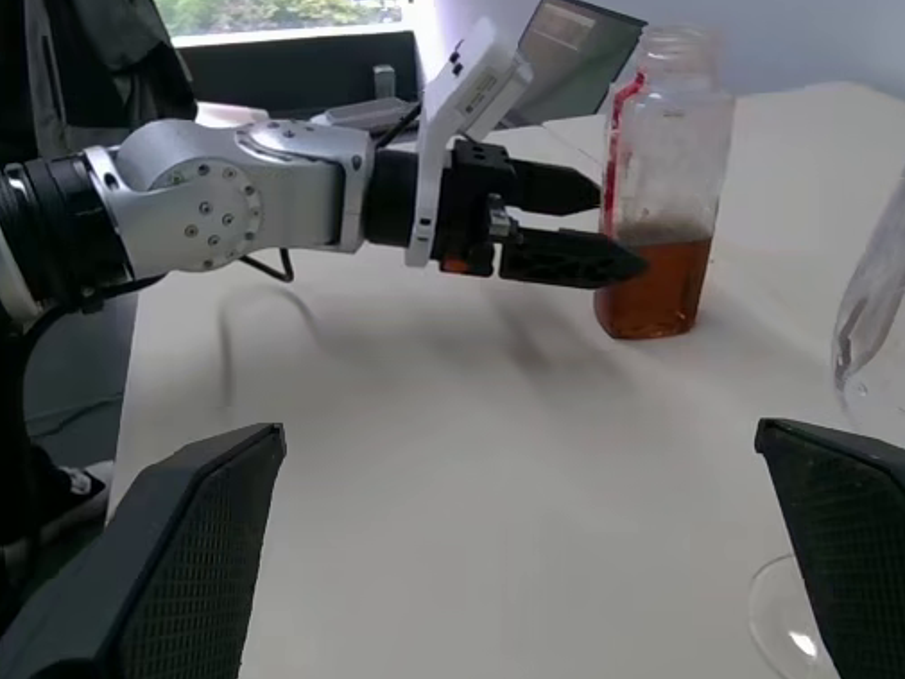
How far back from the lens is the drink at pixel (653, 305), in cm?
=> 40.3 centimetres.
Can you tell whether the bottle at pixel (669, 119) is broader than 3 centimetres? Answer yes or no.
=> Yes.
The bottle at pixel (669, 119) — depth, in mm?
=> 335 millimetres.
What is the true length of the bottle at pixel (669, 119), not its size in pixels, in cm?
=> 16.6 centimetres.
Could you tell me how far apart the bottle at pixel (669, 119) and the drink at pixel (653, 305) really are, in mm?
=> 107 millimetres.
